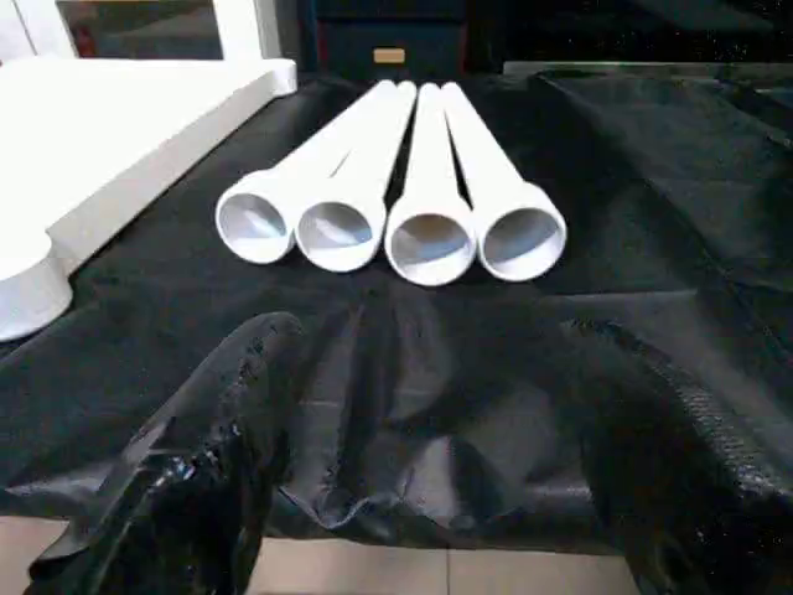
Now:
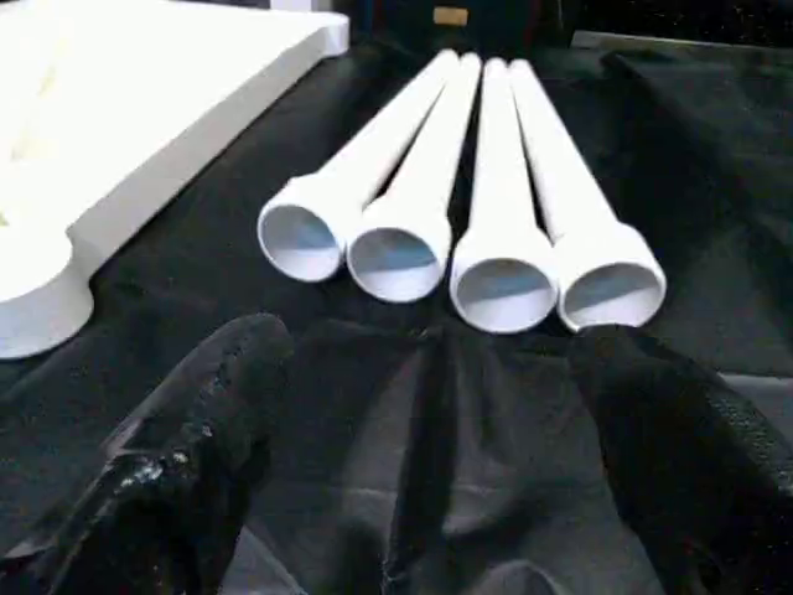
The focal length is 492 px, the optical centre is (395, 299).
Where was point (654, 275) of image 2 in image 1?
[555, 219]
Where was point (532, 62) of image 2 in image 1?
[459, 82]
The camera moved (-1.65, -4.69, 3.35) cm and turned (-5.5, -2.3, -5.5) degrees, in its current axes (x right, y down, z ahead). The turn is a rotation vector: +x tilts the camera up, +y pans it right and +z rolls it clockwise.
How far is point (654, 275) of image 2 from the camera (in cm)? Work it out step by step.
In image 1: (555, 219)
Lens distortion: small
Without the rotation = (555, 219) rotated by (5.5, 2.3, 5.5) degrees = (590, 186)
Disparity in y = 186 - 275 = -89 px
Pixels from centre = 186 - 299 = -113 px
Depth = (focal length * move down - pixels from centre * move ahead) / disparity = (492 * (-4.69) - (-113) * 3.35) / (-89) = (-2307.48 - (-378.55)) / (-89) = -1928.93 / (-89) = 21.7 cm
